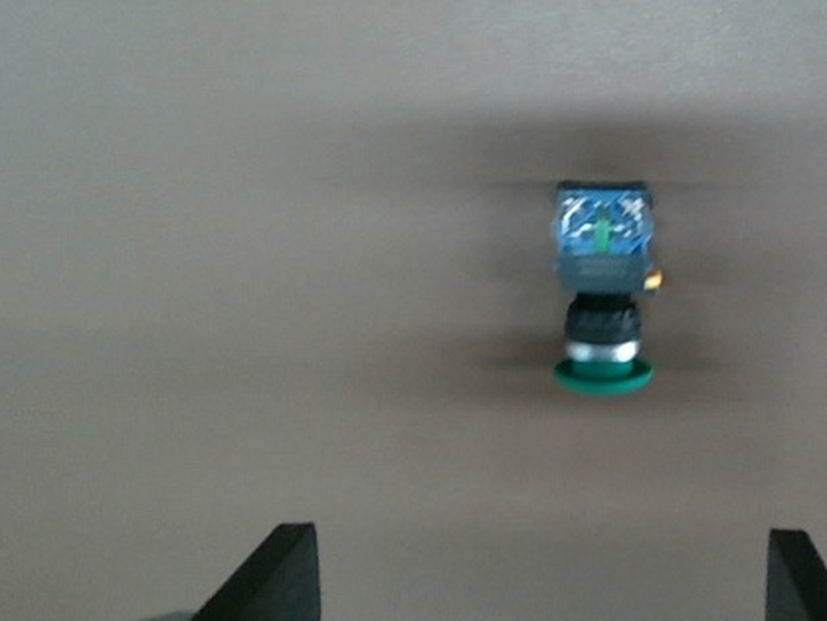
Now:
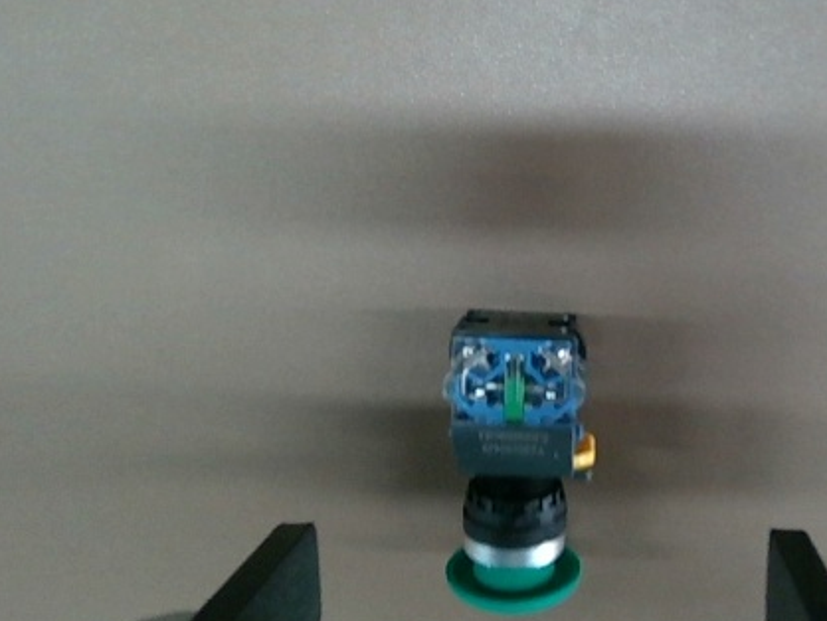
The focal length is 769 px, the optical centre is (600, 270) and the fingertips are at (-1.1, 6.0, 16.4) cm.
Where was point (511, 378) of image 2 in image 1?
[600, 220]
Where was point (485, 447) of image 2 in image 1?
[582, 271]
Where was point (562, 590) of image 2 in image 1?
[639, 378]
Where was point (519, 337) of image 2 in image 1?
[605, 188]
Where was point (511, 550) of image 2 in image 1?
[602, 346]
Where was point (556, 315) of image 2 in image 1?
[631, 182]
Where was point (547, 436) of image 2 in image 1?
[626, 262]
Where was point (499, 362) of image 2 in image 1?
[591, 208]
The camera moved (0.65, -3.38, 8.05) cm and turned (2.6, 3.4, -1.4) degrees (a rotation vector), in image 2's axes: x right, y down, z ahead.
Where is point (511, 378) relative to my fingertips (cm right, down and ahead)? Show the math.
In image 1: (600, 220)
Lens distortion: small
Corrected for the turn = (600, 220) rotated by (-2.6, -3.4, 1.4) degrees = (555, 254)
Parallax in y = 254 - 378 = -124 px
Pixels from centre = 254 - 270 = -16 px
Depth = (focal length × move down - pixels from centre × move ahead) / parallax = (769 × (-3.38) - (-16) × 8.05) / (-124) = (-2599.22 - (-128.8)) / (-124) = -2470.42 / (-124) = 19.9 cm
Right of the camera = (x - centre x) × depth / focal length = (511 - 600) × 19.9 / 769 = -2.3 cm
Down from the camera = (y - centre y) × depth / focal length = (378 - 270) × 19.9 / 769 = 2.8 cm
From the fingertips = (right, down, depth) - fingertips = (-2.3, 2.8, 19.9) - (-1.1, 6.0, 16.4) = (-1.2, -3.2, 3.5) cm
Between the fingers? no
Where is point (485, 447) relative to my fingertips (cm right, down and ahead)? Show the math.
In image 1: (582, 271)
Lens distortion: small
Corrected for the turn = (582, 271) rotated by (-2.6, -3.4, 1.4) degrees = (536, 305)
Parallax in y = 305 - 447 = -142 px
Pixels from centre = 305 - 270 = 35 px
Depth = (focal length × move down - pixels from centre × move ahead) / parallax = (769 × (-3.38) - 35 × 8.05) / (-142) = (-2599.22 - 281.75) / (-142) = -2880.97 / (-142) = 20.3 cm
Right of the camera = (x - centre x) × depth / focal length = (485 - 600) × 20.3 / 769 = -3.0 cm
Down from the camera = (y - centre y) × depth / focal length = (447 - 270) × 20.3 / 769 = 4.7 cm
From the fingertips = (right, down, depth) - fingertips = (-3.0, 4.7, 20.3) - (-1.1, 6.0, 16.4) = (-1.9, -1.3, 3.9) cm
Between the fingers? no
